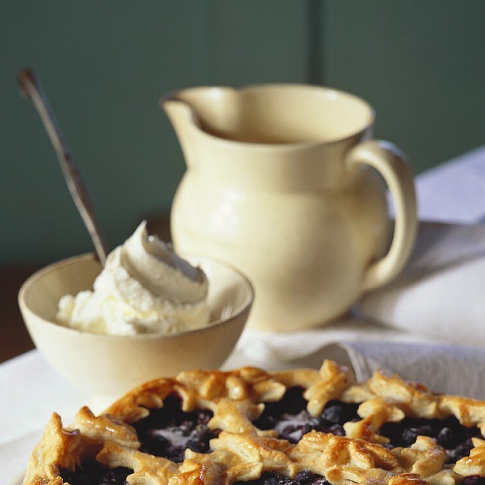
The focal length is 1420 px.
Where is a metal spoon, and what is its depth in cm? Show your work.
Position in the image: (63, 157)
Endpoints: (25, 69), (104, 264)
Apparent span = sqrt((104 - 25)**2 + (264 - 69)**2) = 210 px
Actual span ~ 12.4 cm
Depth = focal length * actual span / apparent span = 1420 * 12.4 / 210 = 83.8 cm
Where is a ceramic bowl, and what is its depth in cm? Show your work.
Position in the image: (130, 351)
Endpoints: (29, 330), (243, 328)
Apparent span = sqrt((243 - 29)**2 + (330 - 328)**2) = 214 px
Actual span ~ 11.6 cm
Depth = focal length * actual span / apparent span = 1420 * 11.6 / 214 = 77.0 cm
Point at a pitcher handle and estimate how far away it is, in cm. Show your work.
Position in the image: (402, 207)
Endpoints: (388, 142), (393, 277)
Apparent span = sqrt((393 - 388)**2 + (277 - 142)**2) = 135 px
Actual span ~ 8.1 cm
Depth = focal length * actual span / apparent span = 1420 * 8.1 / 135 = 85.2 cm
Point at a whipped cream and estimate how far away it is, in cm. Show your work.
Position in the image: (140, 292)
Endpoints: (58, 308), (207, 279)
Apparent span = sqrt((207 - 58)**2 + (308 - 279)**2) = 152 px
Actual span ~ 8.3 cm
Depth = focal length * actual span / apparent span = 1420 * 8.3 / 152 = 77.5 cm
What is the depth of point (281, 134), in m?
0.92
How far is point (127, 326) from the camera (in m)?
0.77
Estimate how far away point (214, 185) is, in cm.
86.5
